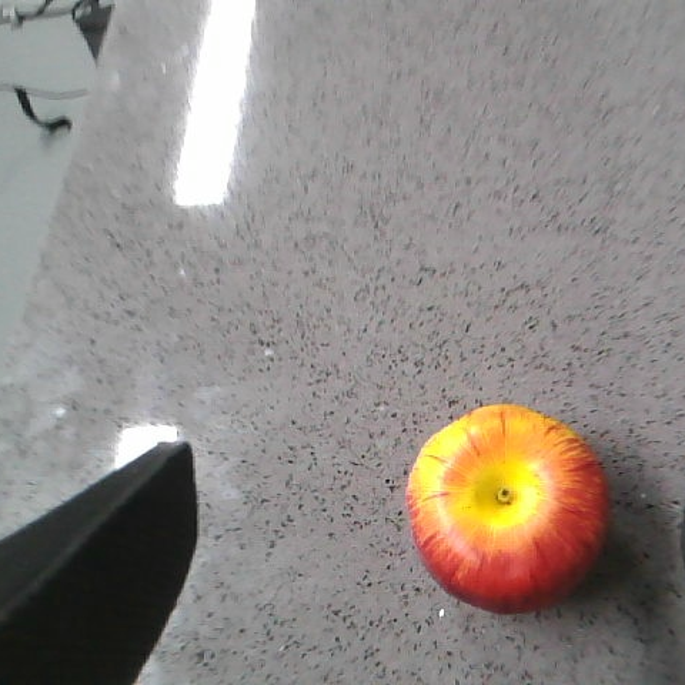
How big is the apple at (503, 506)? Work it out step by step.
Real size ≈ 6.8 cm
Endpoints: (415, 462), (596, 553)
Size in pixels = √((596 - 415)² + (553 - 462)²) = 203 px
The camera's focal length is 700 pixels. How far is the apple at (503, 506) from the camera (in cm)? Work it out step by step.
Distance = focal length × real size / size in pixels = 700 × 6.8 / 203 = 23.4 cm
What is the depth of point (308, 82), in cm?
41.4
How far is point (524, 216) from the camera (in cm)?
36.1
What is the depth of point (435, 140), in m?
0.387
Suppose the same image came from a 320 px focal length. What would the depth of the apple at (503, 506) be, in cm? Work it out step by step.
Distance = focal length × real size / size in pixels = 320 × 6.8 / 203 = 10.7 cm
